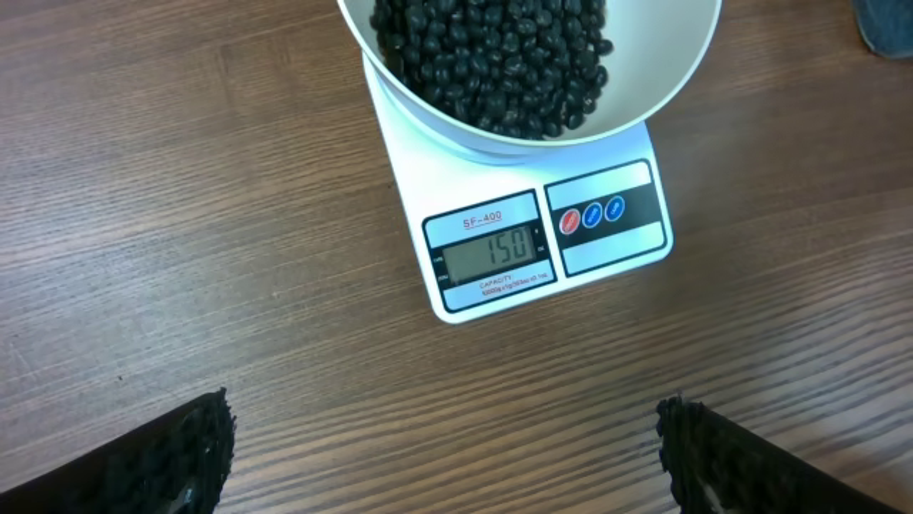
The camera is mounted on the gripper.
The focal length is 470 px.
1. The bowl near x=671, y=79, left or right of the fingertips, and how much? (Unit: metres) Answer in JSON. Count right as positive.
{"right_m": 0.092}
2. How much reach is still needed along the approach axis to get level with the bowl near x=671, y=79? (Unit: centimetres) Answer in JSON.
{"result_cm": 14.0}
